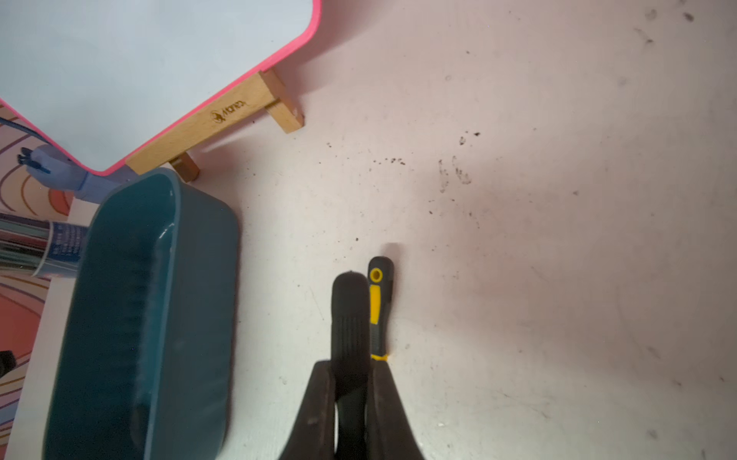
Operator: How far from the camera would you say point (485, 273) is? Roughly is fine. Reply in plain English.
Robot: Somewhere near 15 centimeters.
Operator: Between the box at (199, 278) and the file at (351, 318), what's closest to the camera? Reply in plain English.
Robot: The file, I think.
Operator: Point (485, 59) is how far from the camera? Roughly is fine. Reply in plain English.
Robot: It's about 18 centimeters away.
Operator: Estimate depth: point (216, 427). Roughly is fine. Reply in plain English.
Robot: Around 20 centimeters.
Operator: Kindly provide the distance between point (485, 59) and point (216, 427). Roughly is fine. Reply in plain English.
Robot: 32 centimeters or so.
Operator: What's the distance from my viewpoint to point (398, 231)? Roughly is fine. Reply in plain English.
Robot: About 18 centimeters from the camera.
